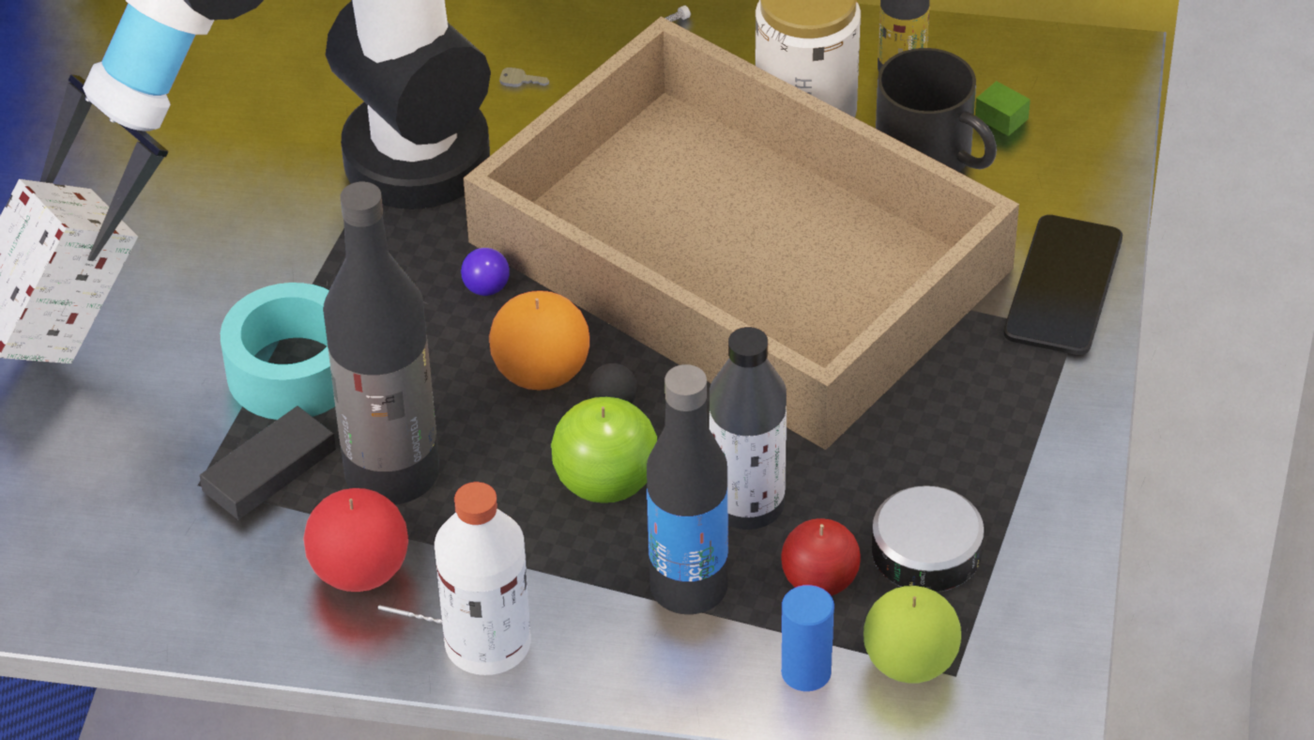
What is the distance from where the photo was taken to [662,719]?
8.034ft

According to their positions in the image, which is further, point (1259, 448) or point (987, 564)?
point (1259, 448)

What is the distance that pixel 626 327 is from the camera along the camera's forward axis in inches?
106.84

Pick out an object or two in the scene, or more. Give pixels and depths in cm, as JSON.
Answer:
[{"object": "ball", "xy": [613, 383], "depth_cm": 263.2}]

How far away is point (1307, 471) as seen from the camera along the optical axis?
3109 mm

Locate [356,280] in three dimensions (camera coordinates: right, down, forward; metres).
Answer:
(-0.223, -0.066, 2.443)

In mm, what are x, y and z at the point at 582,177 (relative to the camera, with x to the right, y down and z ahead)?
(-64, -167, 2845)

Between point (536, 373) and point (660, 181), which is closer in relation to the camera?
point (536, 373)

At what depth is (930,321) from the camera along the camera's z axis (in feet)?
8.782

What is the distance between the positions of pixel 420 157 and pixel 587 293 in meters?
0.207

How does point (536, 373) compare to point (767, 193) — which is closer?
point (536, 373)

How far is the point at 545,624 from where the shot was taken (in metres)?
2.513

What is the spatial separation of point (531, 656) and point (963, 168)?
64.0 cm

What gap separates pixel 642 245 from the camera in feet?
9.141

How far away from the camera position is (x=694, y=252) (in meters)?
2.780

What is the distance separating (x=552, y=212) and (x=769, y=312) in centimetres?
21.9

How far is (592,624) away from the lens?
251.1 cm

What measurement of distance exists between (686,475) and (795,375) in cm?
21.9
